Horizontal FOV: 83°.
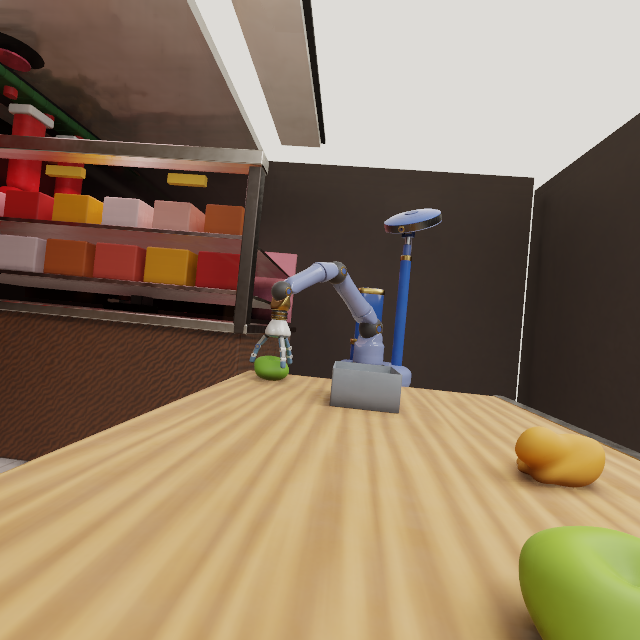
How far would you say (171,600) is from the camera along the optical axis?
0.254 m

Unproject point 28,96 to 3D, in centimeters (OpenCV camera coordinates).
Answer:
(-247.7, -189.9, 308.3)

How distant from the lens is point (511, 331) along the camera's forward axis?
15.127ft

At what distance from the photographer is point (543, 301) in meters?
4.526

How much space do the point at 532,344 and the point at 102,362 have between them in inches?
187.84

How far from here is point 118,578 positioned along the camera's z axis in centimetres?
27.0

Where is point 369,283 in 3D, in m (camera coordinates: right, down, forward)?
(0.649, -0.478, 4.755)

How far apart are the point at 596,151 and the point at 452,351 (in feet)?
8.565

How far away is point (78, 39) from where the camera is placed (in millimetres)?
2928

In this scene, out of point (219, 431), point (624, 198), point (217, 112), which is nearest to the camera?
point (219, 431)

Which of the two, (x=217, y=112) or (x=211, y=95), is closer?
(x=211, y=95)

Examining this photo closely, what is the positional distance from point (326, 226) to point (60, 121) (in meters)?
2.970

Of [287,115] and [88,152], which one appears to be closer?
[88,152]

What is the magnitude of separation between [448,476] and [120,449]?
0.476 m

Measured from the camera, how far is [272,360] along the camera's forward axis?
126.1 centimetres

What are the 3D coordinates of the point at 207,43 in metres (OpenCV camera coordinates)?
(-0.880, -2.163, 2.838)

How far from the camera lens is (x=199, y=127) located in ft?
13.487

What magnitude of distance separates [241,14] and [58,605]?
3.166 metres

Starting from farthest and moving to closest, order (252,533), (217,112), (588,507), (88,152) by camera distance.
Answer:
(217,112)
(88,152)
(588,507)
(252,533)

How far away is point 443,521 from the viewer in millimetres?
401

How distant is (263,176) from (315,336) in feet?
9.146

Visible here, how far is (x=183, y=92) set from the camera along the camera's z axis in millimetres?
3492
